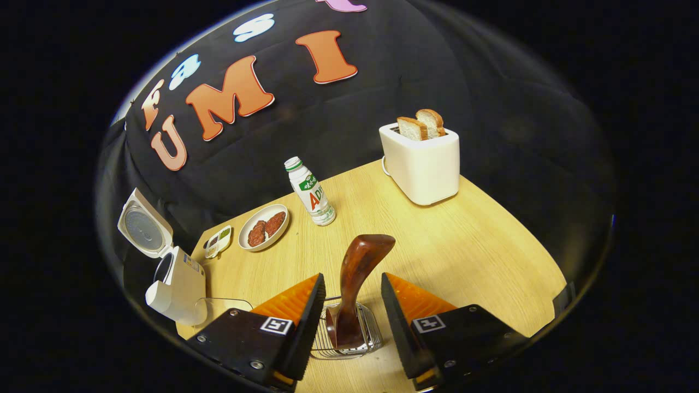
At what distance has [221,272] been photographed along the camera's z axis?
1.287 feet

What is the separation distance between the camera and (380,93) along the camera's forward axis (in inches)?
20.27

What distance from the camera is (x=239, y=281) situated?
0.342 m

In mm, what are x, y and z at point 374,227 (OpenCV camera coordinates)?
(48, 67, 360)

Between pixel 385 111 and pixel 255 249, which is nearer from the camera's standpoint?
pixel 255 249

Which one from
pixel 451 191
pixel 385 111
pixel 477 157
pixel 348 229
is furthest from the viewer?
pixel 477 157

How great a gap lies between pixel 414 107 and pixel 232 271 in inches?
34.92

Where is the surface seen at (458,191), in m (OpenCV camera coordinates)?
(0.247, -0.021, 0.350)

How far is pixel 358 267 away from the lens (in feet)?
0.356

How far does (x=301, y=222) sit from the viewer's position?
470mm

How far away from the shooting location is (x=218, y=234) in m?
0.578

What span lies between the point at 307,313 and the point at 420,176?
29.7cm

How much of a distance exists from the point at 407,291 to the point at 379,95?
0.654m

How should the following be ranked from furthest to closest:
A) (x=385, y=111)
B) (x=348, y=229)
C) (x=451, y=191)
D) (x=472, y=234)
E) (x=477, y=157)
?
(x=477, y=157) > (x=385, y=111) > (x=348, y=229) > (x=451, y=191) > (x=472, y=234)

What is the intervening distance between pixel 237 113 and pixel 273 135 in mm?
188

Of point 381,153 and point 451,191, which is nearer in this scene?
point 451,191

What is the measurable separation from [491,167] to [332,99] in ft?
2.400

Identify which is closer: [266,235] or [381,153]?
[266,235]

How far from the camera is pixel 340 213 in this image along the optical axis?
0.440 meters

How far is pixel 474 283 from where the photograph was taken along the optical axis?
183 mm

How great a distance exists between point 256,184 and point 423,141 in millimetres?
651

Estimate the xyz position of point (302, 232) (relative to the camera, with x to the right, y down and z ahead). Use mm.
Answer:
(-124, 96, 428)

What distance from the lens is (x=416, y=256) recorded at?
0.268 meters
